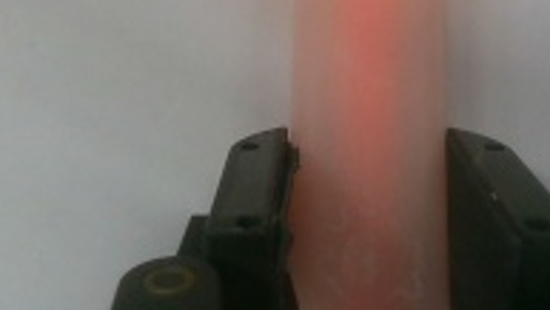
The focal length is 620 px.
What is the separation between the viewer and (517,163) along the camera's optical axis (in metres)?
0.082

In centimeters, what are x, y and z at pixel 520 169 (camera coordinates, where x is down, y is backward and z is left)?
(0.2, -8.1, -3.3)

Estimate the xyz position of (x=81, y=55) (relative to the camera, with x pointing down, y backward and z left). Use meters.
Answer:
(-0.021, -0.133, 0.041)

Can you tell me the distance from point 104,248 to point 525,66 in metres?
0.091

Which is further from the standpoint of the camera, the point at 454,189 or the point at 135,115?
the point at 135,115

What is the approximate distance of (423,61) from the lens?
87 mm

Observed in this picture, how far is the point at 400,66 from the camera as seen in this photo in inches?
3.37

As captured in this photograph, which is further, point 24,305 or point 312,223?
point 24,305

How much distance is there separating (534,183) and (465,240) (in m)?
0.011

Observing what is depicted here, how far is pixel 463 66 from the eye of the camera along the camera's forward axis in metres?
0.125

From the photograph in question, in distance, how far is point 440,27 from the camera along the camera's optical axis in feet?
0.297

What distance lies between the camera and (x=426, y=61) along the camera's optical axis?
0.087 m

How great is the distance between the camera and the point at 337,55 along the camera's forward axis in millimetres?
86

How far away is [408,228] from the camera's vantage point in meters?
0.081

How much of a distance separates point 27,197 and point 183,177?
3.1 cm

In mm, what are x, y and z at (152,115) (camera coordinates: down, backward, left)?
(-8, -128, 25)

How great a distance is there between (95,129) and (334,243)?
0.066m

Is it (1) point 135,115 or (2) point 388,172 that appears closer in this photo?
(2) point 388,172

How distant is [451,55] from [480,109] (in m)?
0.013

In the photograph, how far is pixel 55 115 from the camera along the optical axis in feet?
0.424

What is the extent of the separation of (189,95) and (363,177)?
0.187 feet
